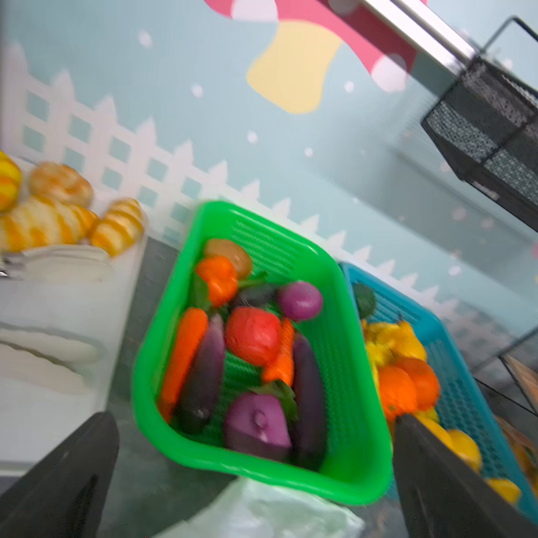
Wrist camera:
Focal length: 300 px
relative position of the white plastic bag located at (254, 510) wrt fingertips in gripper coords
Measure in cm. Leave out the unit. Use signs: + is left and down and forward.
Answer:
-0.3, 18.2, 6.7
Determine if the end effector, advanced 39 centimetres along its pointing direction, would still be short of the green basket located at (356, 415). True or false?
Answer:
False.
